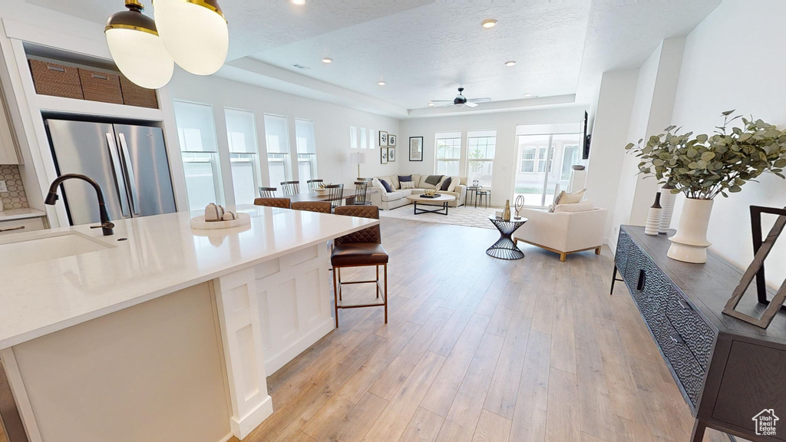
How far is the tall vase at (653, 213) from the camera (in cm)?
231.4
